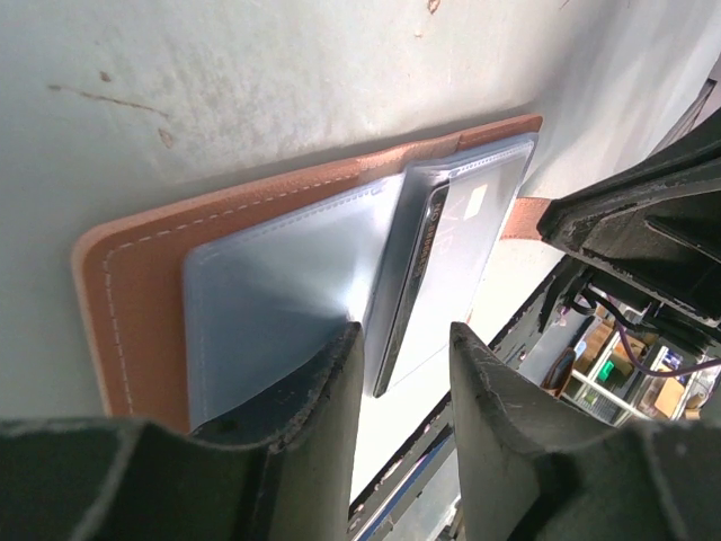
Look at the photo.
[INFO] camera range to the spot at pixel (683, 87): 0.410 metres
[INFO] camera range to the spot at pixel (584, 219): 0.165 metres
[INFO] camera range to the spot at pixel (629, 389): 3.928 metres
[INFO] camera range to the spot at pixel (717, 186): 0.156 metres
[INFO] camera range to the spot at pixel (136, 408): 0.097 metres
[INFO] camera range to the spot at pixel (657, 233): 0.172 metres
